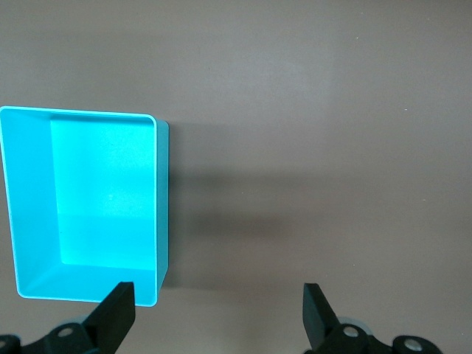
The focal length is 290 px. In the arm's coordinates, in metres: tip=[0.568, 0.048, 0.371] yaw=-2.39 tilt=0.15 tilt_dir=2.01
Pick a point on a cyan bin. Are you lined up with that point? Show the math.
Cyan bin: pixel (158, 206)
Spot straight below the gripper: (241, 166)
Error right in the picture ≈ -0.135 m
Error up in the picture ≈ -0.049 m
Picture right, in the arm's axes = (cos(yaw), sin(yaw)) = (cos(-2.39), sin(-2.39)) = (-0.731, -0.683)
Picture up, in the arm's axes = (-sin(yaw), cos(yaw)) = (0.683, -0.731)
Move = error right · picture right + error up · picture up = -0.135 · (-0.731, -0.683) + (-0.049) · (0.683, -0.731) = (0.065, 0.128) m
New position = tip + move = (0.568, 0.048) + (0.065, 0.128) = (0.633, 0.176) m
Distance to move = √(0.065² + 0.128²) = 0.144 m
Lined up (within 0.02 m)? 0.144 ≥ 0.02, so no
